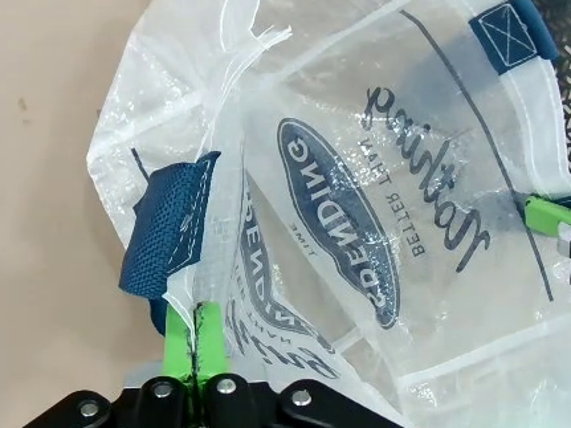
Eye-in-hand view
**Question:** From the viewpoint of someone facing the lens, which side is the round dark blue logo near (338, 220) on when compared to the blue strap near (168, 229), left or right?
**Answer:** Left

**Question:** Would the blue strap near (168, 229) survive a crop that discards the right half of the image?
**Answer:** Yes

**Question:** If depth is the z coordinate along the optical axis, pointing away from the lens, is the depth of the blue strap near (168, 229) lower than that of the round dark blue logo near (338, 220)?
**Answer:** Yes

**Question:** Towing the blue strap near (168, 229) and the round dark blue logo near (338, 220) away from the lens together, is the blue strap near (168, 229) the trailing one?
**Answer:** Yes

